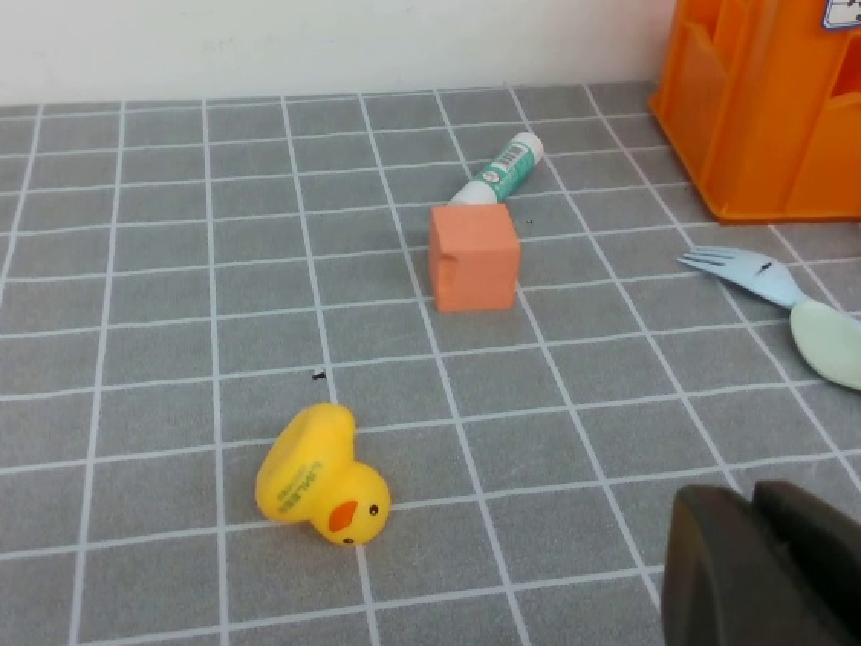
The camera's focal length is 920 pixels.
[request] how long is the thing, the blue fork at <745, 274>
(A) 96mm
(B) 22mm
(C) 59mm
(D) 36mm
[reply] C
